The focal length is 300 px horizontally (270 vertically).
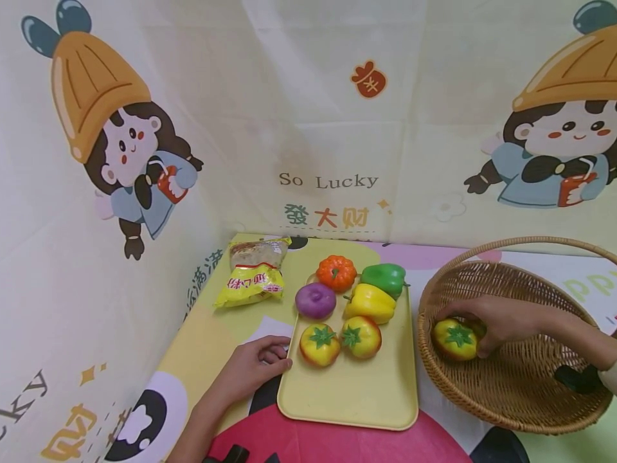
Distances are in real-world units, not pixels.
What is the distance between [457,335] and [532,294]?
7.07 inches

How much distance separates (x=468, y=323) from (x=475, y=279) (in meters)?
0.097

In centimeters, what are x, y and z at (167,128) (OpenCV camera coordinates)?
(-26.1, -21.5, 58.9)

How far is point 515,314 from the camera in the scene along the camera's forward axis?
38.0 centimetres

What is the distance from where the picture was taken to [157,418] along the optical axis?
491mm

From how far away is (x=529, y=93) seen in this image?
1.448 ft

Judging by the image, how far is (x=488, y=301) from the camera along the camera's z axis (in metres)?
0.410

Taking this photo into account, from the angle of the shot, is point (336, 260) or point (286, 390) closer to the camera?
point (286, 390)

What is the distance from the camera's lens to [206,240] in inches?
31.82

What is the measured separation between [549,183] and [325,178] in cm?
43.9

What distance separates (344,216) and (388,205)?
104 millimetres

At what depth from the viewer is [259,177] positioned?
66.3 cm

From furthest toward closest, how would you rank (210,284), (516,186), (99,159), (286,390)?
(210,284) → (516,186) → (286,390) → (99,159)

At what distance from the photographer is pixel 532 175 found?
20.63 inches

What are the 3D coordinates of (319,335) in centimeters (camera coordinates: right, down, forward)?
(1.9, 19.4, 49.8)

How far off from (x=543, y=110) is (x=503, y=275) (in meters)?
0.319

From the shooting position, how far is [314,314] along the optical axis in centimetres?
55.3

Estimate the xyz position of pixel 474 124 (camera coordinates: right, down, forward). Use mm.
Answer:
(293, -212, 497)

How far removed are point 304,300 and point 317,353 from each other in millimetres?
113

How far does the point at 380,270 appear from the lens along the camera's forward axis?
575mm

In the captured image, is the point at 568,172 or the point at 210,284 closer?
the point at 568,172

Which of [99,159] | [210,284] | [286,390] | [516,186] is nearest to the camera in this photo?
[99,159]

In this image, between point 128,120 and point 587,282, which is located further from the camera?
point 587,282
